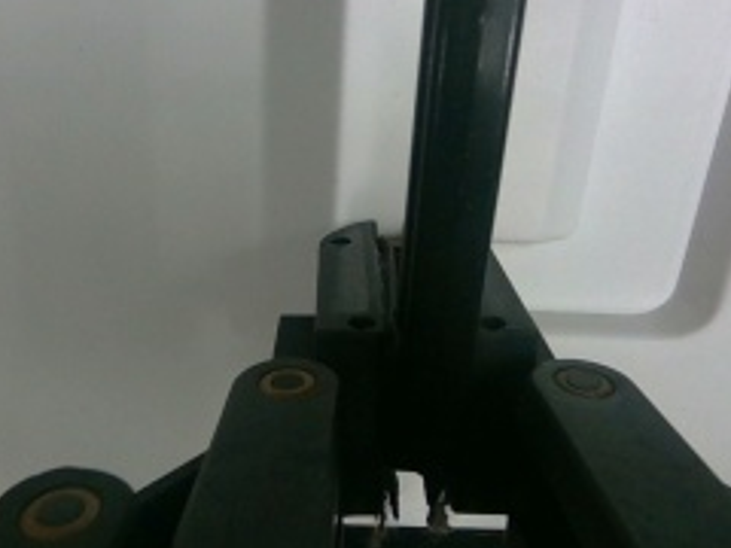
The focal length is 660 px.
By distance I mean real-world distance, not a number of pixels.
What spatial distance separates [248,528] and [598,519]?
31 mm

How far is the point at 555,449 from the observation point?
0.229 feet

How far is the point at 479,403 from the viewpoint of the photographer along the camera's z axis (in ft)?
0.274

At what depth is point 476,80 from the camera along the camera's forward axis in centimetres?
6.9

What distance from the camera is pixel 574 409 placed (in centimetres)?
7.2

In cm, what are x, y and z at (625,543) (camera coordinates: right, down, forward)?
(2.1, 2.2, 5.6)

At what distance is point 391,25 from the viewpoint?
0.469 feet

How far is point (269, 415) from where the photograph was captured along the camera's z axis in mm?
69

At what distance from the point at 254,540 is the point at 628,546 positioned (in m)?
0.031

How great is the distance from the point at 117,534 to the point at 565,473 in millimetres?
43

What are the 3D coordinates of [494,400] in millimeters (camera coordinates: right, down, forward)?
(16, 16, 83)

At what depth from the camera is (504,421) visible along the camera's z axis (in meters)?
0.084

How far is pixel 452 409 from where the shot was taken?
82 millimetres

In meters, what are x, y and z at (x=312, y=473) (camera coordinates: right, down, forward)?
(-0.005, 0.018, 0.061)

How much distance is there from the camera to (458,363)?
0.080m
